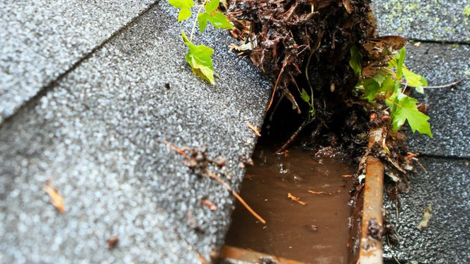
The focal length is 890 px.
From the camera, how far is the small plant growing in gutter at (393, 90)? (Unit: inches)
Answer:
About 33.0 inches.
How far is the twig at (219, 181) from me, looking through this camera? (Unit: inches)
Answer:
About 25.0 inches.
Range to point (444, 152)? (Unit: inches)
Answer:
About 34.7 inches.
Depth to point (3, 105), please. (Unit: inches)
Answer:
About 22.8 inches.
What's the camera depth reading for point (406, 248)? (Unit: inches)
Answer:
About 33.0 inches.
